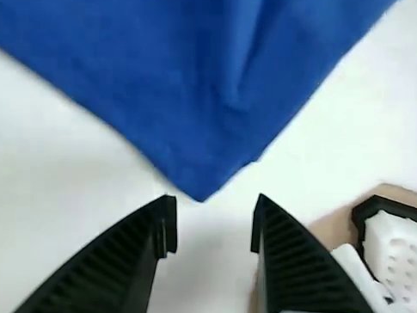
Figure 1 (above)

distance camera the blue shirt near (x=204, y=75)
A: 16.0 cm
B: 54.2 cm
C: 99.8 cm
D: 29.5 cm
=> A
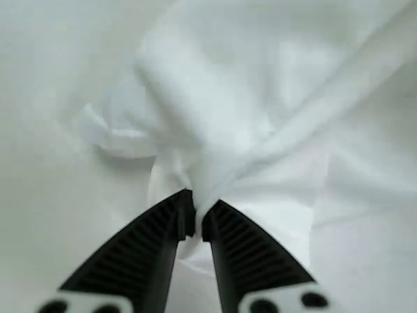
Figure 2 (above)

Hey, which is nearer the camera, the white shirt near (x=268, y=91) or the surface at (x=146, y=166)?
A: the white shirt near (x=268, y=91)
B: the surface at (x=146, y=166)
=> A
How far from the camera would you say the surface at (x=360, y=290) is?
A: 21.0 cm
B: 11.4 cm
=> A
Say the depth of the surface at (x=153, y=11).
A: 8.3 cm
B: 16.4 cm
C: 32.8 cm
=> B
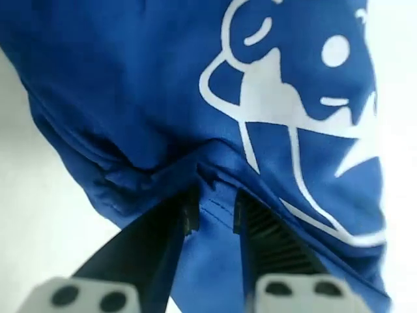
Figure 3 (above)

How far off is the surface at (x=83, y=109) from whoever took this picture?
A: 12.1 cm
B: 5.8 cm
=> A
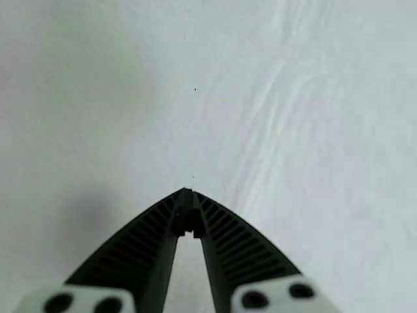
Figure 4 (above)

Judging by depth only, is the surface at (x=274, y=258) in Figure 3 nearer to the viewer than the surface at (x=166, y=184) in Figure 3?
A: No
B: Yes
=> B
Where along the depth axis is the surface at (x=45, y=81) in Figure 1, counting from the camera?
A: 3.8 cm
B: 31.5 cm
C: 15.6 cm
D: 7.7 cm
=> C
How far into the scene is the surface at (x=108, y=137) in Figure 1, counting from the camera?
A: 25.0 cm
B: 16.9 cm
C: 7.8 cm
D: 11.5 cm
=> B
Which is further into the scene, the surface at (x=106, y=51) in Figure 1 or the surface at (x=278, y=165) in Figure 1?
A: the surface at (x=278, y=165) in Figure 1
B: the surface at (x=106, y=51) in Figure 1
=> A
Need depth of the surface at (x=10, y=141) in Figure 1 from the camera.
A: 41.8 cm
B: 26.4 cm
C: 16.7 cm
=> C
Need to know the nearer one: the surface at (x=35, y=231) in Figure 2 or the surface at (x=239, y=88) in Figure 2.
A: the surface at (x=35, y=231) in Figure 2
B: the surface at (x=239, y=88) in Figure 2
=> B
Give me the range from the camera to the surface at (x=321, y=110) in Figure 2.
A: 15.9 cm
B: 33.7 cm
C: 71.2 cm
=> A
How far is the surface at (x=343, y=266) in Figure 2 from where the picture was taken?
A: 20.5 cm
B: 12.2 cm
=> A
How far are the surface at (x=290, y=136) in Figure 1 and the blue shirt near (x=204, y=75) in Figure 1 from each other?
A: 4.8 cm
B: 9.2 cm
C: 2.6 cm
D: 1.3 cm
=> A
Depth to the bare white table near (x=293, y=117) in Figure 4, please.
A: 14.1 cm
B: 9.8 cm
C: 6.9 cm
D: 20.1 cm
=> D
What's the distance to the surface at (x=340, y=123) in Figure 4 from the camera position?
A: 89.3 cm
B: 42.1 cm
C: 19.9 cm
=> C
